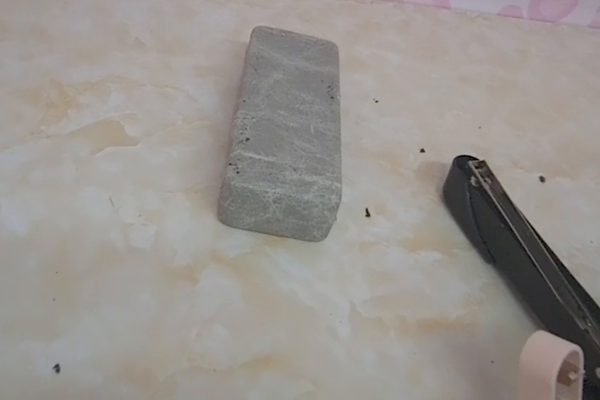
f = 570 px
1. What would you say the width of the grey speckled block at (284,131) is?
6 centimetres.
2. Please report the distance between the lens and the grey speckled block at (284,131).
34 centimetres.
